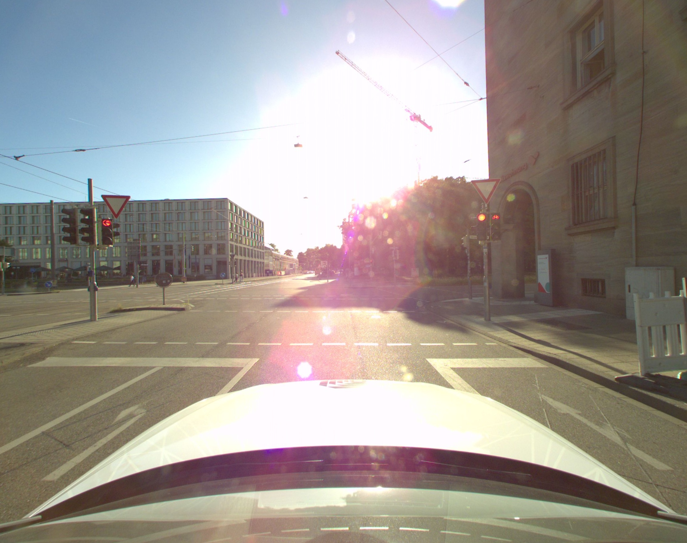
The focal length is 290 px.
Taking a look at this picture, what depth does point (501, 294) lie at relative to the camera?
45.2 feet

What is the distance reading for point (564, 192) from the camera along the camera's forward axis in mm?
9756

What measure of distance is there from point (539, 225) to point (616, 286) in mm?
3636

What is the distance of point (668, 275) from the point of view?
21.8ft

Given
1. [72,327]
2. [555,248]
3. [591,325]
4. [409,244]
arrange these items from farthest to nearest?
1. [409,244]
2. [555,248]
3. [72,327]
4. [591,325]

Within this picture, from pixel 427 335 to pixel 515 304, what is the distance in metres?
6.07

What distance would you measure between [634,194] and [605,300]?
9.43 feet

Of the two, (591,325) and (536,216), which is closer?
(591,325)

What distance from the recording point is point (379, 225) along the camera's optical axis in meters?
47.3

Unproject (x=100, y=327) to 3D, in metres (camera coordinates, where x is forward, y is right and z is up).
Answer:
(8.02, -6.84, -1.55)

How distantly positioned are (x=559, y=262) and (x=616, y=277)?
210 centimetres

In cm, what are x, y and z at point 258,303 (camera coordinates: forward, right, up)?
(1386, -413, -155)

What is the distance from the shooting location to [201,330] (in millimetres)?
7792

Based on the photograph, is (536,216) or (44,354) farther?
(536,216)

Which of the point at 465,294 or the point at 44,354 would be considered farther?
the point at 465,294

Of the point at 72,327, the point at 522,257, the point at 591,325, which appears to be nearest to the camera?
the point at 591,325

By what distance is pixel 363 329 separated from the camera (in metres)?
7.84

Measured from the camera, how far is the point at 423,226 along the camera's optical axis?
40.9 m

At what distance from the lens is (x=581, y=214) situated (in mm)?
9155

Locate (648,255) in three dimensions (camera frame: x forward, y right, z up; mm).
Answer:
(7155, 7399, 387)

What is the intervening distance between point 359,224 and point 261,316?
47907mm

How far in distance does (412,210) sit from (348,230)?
36.1ft

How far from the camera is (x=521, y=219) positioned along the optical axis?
1382 cm
